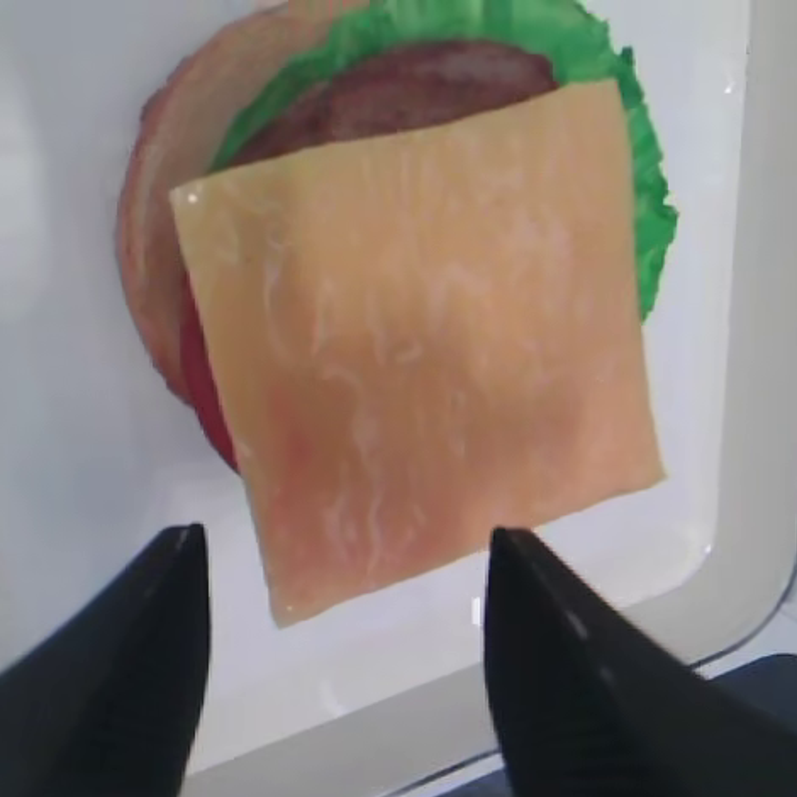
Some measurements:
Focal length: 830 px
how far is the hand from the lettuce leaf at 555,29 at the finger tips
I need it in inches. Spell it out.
Five inches

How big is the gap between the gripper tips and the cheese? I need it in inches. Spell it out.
Two inches

